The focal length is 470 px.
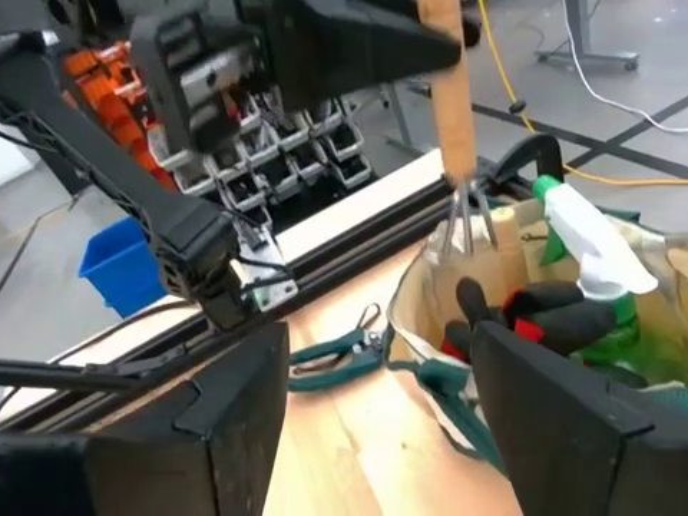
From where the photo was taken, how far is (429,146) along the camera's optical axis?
260.8 cm

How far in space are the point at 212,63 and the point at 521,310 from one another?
198 millimetres

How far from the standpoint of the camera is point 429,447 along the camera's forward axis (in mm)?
355

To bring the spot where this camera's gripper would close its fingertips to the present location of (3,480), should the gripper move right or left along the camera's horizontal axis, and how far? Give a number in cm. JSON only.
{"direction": "left", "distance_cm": 3.5}

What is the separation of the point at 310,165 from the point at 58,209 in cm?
331.9

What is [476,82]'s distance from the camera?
314.5cm

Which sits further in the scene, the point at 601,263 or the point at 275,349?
the point at 601,263

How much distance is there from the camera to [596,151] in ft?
6.741

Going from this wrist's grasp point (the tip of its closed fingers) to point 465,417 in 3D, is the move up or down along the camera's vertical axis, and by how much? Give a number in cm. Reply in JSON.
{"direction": "down", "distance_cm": 6.5}

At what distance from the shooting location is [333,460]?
377mm

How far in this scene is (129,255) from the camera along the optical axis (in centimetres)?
206.1

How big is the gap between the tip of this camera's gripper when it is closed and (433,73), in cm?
13.2

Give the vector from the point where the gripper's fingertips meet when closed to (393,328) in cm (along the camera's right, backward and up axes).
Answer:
(2.2, -17.7, -2.5)

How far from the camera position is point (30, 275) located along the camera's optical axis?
3259mm

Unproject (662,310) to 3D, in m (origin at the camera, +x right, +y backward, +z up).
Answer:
(0.181, -0.263, -0.030)

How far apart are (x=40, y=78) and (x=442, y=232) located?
17.01 inches

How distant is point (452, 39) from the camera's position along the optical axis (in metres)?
0.187

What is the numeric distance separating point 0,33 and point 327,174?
188.7 cm

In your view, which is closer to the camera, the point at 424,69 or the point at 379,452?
the point at 424,69

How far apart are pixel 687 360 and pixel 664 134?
214.9 cm

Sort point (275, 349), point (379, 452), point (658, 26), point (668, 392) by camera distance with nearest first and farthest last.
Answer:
point (275, 349) → point (668, 392) → point (379, 452) → point (658, 26)

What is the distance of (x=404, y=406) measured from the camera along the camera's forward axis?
0.392 m

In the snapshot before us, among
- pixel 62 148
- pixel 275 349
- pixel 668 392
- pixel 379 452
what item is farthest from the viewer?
pixel 62 148

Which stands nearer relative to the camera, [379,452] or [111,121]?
[379,452]

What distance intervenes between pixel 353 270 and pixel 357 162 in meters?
1.782

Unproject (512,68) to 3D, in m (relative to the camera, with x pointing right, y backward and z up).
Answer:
(1.127, -3.109, 1.274)

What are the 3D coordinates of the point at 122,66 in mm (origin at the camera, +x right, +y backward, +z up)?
(-898, -1841, 775)
